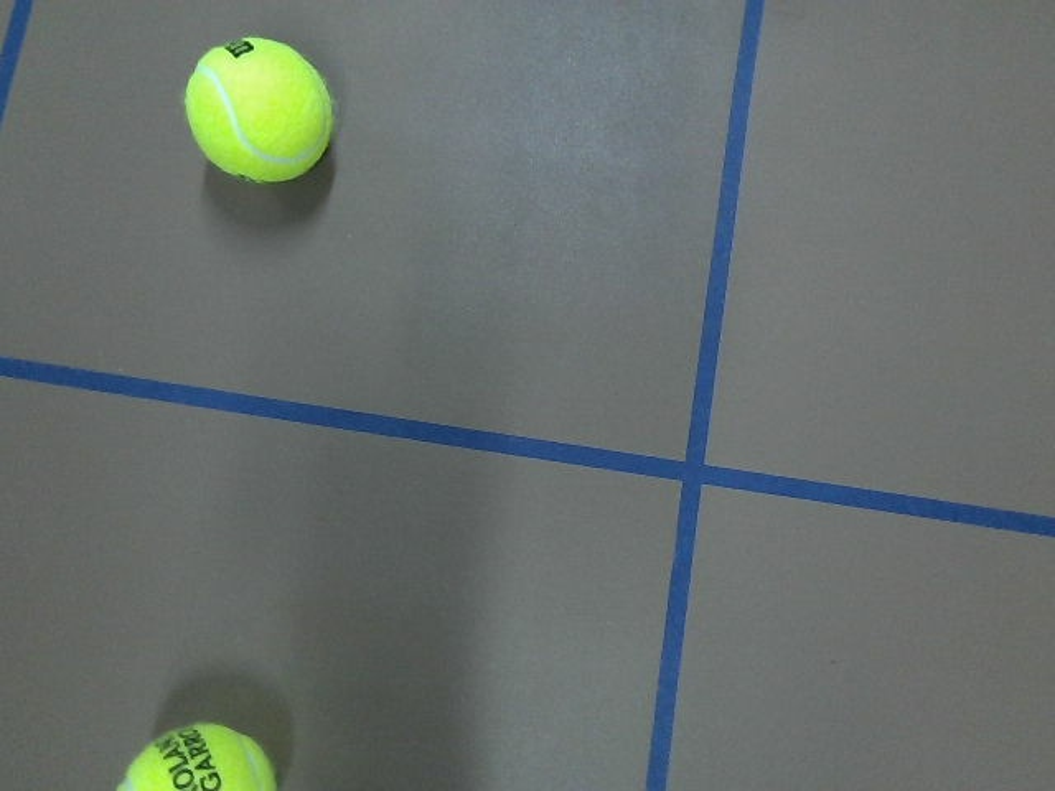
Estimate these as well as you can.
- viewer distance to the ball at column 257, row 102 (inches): 13.8
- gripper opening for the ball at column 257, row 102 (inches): 2.6
